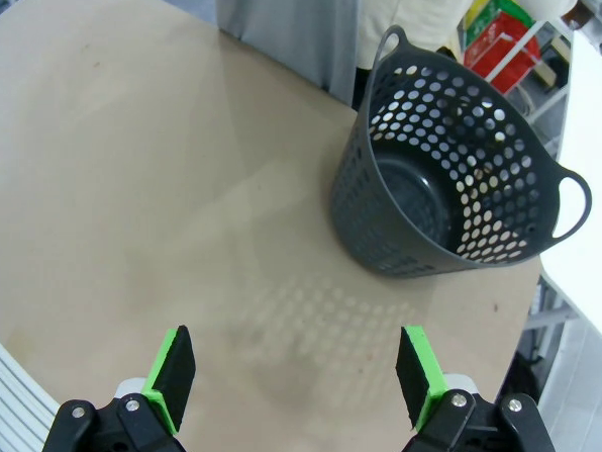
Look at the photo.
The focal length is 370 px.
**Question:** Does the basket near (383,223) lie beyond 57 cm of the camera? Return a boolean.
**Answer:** False

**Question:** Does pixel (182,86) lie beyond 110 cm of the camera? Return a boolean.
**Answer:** False

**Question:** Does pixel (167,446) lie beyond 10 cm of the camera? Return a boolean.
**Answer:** False

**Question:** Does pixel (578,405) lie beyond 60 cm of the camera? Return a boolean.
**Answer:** True

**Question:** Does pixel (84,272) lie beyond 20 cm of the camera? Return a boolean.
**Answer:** True

